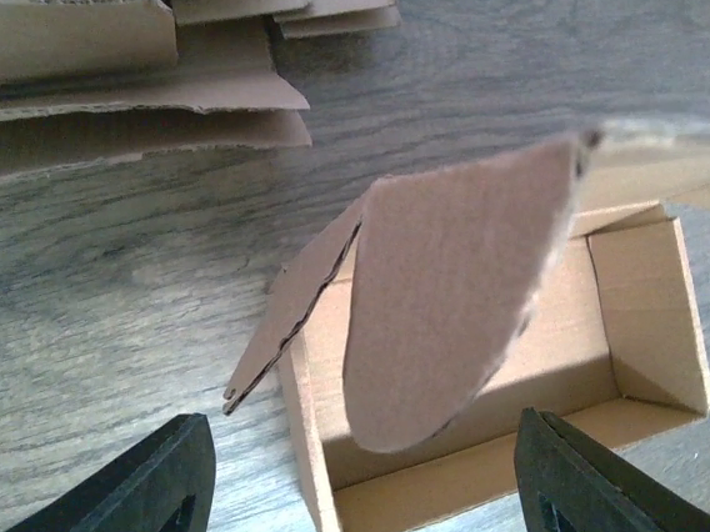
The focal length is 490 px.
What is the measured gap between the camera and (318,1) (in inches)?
8.15

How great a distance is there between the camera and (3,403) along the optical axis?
0.602 feet

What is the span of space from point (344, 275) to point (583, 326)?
0.136 metres

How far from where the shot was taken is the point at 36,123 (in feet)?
0.539

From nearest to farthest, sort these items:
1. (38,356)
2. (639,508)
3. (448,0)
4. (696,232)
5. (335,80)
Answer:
(639,508)
(38,356)
(335,80)
(448,0)
(696,232)

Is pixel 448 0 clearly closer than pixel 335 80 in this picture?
No

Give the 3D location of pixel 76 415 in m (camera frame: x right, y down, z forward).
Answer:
(-0.108, 0.058, 0.190)

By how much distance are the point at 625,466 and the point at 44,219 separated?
8.21 inches

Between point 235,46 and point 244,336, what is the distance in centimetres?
12.6

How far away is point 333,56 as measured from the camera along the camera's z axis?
0.234 metres

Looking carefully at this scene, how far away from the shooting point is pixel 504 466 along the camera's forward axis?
20.6 centimetres

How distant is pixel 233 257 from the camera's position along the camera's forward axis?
0.695ft

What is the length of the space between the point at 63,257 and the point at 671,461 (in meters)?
0.322

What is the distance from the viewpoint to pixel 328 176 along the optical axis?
8.95 inches

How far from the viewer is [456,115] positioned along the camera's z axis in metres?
0.250

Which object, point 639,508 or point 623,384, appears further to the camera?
point 623,384

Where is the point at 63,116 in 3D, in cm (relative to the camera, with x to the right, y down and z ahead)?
(-10.0, -5.1, 16.8)

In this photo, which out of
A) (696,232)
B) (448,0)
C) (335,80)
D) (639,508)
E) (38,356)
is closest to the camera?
(639,508)

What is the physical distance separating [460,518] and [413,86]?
21.1 cm

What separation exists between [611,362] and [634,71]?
17.3cm

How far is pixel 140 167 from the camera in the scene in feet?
0.671

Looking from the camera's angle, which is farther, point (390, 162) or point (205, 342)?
point (390, 162)

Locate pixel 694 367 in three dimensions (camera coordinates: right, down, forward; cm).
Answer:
(15.3, 4.6, 21.6)
